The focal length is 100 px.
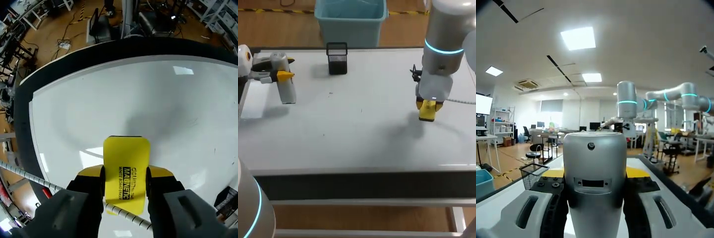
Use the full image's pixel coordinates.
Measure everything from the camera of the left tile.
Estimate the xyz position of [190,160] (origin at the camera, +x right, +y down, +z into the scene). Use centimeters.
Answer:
(15.1, 9.0, 17.3)

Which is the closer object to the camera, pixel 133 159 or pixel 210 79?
pixel 133 159

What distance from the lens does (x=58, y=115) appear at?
0.20 meters

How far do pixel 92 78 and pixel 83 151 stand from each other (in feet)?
0.49

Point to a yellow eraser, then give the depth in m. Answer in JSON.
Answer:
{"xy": [126, 169], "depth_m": 0.093}

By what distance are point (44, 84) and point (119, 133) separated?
0.23 metres

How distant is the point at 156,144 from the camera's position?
182 millimetres

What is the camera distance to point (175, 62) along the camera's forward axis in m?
0.18

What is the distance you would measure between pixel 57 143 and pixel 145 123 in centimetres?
19.1

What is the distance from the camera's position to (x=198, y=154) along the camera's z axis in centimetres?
17.1

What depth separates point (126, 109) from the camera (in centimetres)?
18.9

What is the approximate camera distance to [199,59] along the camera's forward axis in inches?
6.94

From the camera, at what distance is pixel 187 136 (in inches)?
6.93

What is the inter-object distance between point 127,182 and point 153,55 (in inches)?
9.21

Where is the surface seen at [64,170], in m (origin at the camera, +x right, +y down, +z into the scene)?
(-0.128, 0.116, 0.196)

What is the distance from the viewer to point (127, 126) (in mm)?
188

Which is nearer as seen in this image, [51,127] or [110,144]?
[110,144]
